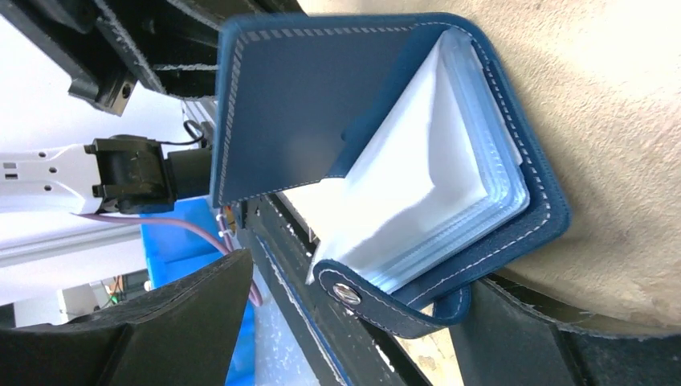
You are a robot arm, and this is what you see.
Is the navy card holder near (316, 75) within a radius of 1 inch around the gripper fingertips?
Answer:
No.
